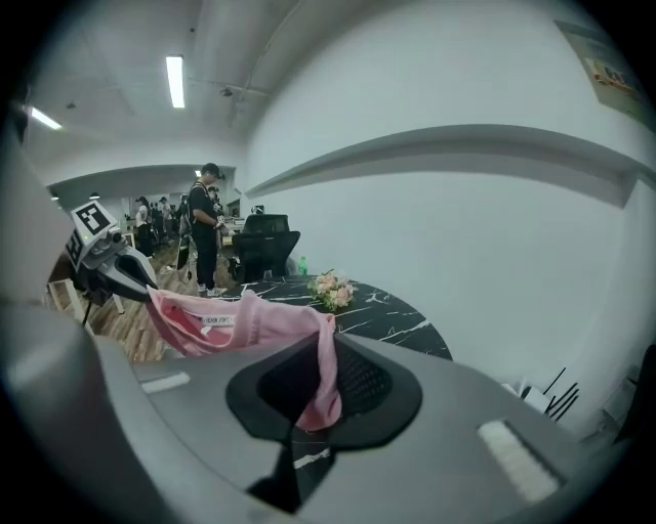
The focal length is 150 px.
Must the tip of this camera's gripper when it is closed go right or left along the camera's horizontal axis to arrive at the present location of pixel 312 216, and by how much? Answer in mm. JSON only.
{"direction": "left", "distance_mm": 187}

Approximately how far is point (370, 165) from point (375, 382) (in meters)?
1.13

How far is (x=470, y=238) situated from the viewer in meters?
0.57

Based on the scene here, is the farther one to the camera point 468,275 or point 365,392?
point 468,275

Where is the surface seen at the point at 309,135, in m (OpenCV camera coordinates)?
(-0.199, -1.075, 1.156)

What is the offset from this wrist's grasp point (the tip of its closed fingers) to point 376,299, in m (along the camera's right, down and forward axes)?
(0.193, 0.122, 0.503)

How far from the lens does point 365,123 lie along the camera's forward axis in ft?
2.41

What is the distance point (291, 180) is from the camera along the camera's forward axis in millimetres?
1751

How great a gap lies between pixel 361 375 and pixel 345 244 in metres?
1.14

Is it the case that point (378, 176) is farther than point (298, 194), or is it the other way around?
point (298, 194)

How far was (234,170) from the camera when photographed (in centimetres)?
325.9

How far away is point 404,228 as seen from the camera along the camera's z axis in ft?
2.73

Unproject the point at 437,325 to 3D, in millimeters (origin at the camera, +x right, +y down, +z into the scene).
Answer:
(592, 389, 727)

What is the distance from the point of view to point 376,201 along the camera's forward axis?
0.94 m

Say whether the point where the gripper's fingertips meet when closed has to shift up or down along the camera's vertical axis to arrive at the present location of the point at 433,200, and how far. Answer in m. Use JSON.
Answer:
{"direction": "up", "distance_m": 0.346}

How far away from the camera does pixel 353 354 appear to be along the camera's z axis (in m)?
0.09

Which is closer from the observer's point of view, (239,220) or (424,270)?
(424,270)

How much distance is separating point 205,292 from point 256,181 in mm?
1956

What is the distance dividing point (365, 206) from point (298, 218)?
3.054 feet

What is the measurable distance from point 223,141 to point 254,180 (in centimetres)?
165.1

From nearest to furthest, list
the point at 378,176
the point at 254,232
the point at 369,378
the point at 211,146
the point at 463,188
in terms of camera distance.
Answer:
the point at 369,378 < the point at 463,188 < the point at 378,176 < the point at 254,232 < the point at 211,146

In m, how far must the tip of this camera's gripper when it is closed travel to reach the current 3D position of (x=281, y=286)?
0.60

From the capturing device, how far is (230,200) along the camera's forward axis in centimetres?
385.3

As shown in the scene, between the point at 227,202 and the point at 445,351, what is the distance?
5232 millimetres

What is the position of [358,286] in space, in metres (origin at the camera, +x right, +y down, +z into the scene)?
(0.127, 0.139, 0.719)

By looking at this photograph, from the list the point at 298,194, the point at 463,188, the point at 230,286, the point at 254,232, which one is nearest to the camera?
the point at 463,188

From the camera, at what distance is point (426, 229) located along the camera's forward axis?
73.6cm
